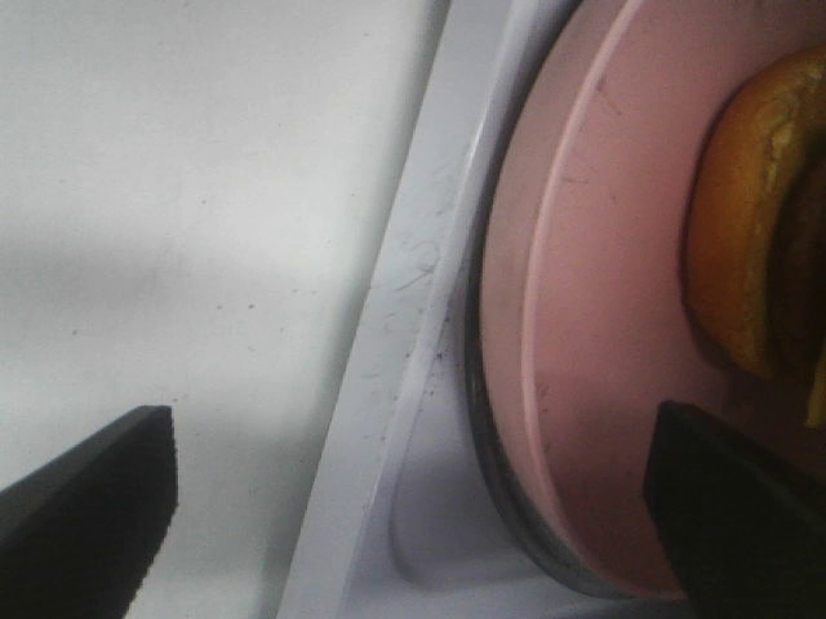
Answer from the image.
**Question:** Could you tell me how far to the left or right the burger @ 747,246 is from the fingers, in cm? A rough figure will do.
**Answer:** Close to 10 centimetres right.

**Question:** Could you tell me how far to the left or right the plate @ 605,323 is from the fingers, in cm? A rough figure will do.
**Answer:** Close to 6 centimetres right.

**Question:** Work out whether, in its camera frame, the gripper shifts up or down to point straight at the burger @ 747,246.
**Answer:** Go up to aim at the burger @ 747,246.

**Question:** find the forward offset of the burger @ 747,246 from the fingertips along the gripper's pointing direction
[cm] A rough figure will do.
**Answer:** 8 centimetres in the pointing direction.

